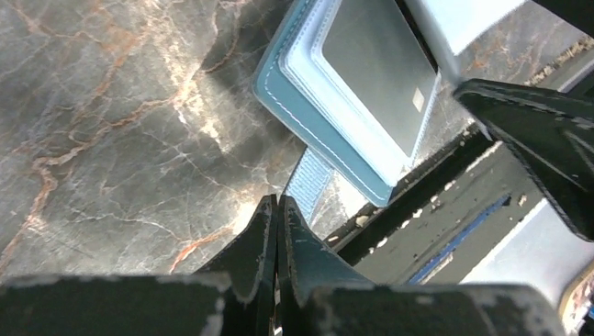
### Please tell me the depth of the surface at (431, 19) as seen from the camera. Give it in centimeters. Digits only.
19.5

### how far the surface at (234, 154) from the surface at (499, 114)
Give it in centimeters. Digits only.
10.1

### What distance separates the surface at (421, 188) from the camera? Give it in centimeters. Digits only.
27.1

